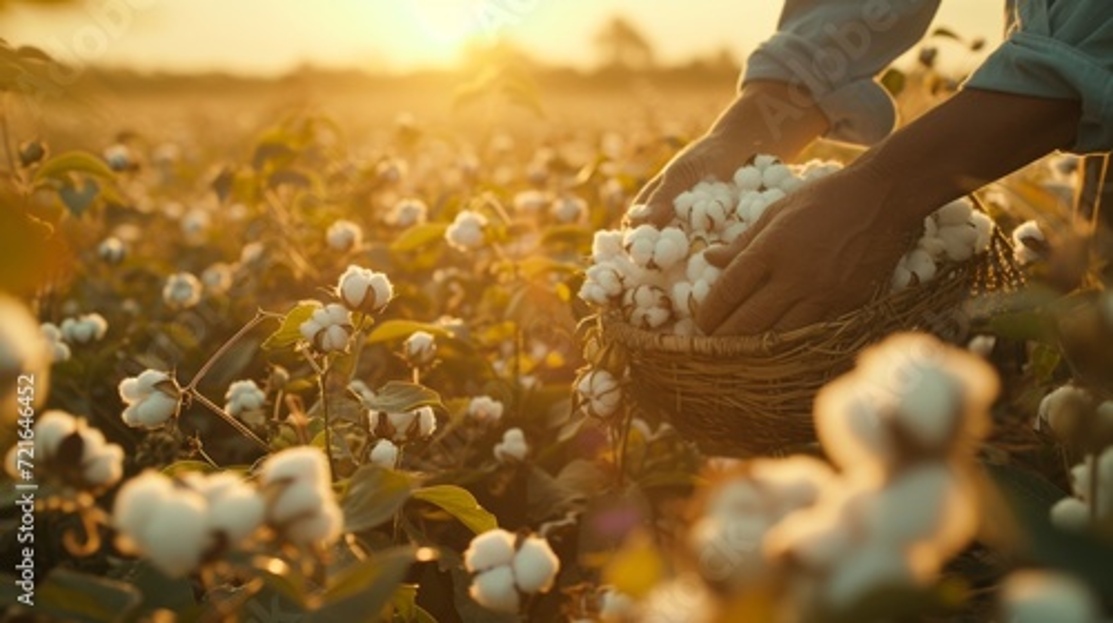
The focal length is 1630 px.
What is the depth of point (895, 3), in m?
1.686
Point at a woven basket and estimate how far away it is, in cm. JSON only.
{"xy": [786, 363], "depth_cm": 130.8}
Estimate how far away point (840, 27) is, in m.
1.670
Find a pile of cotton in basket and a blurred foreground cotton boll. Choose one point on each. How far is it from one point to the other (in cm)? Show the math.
Pile of cotton in basket: at (717, 219), depth: about 142.5 cm
Blurred foreground cotton boll: at (904, 403), depth: about 75.6 cm
Gap in the image plane: about 12.5 cm
Depth gap = 142.5 - 75.6 = 66.9 cm
Straight-line distance = sqrt(gap in the image plane^2 + depth gap^2) = sqrt(12.5^2 + 66.9^2) = 68.1 cm
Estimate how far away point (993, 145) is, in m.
1.325
